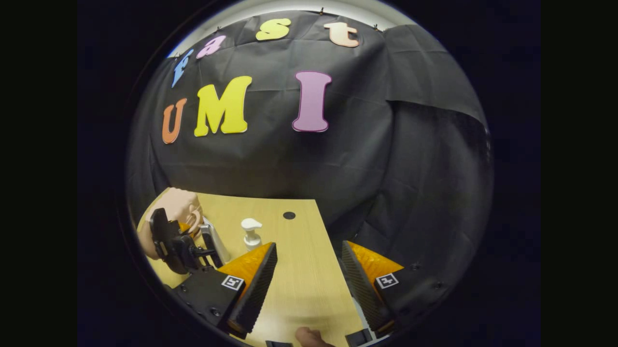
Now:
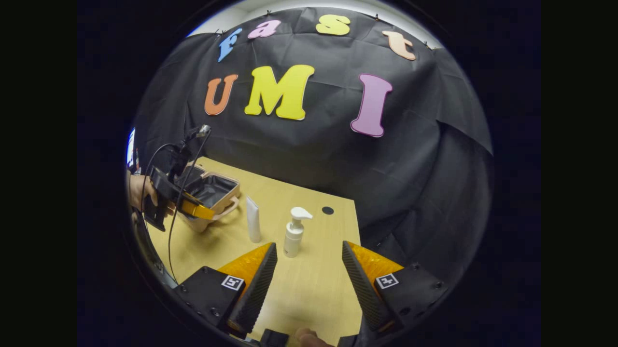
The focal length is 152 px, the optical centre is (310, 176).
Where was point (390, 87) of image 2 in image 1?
[329, 79]
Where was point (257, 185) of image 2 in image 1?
[218, 206]
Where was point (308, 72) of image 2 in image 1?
[246, 82]
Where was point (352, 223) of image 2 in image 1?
[317, 223]
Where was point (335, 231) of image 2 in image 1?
[300, 234]
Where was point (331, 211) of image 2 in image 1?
[293, 215]
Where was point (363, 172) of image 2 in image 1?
[317, 170]
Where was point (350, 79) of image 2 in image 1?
[287, 80]
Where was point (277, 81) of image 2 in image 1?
[219, 97]
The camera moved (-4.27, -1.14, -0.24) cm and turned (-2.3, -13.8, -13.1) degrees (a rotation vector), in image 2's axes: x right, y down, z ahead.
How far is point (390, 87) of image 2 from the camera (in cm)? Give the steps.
Match in image 1: (329, 79)
Lens distortion: too large to triangulate
Depth ≈ 48.0 cm
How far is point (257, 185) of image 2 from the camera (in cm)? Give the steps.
Match in image 1: (218, 206)
Lens distortion: too large to triangulate
Depth ≈ 71.5 cm
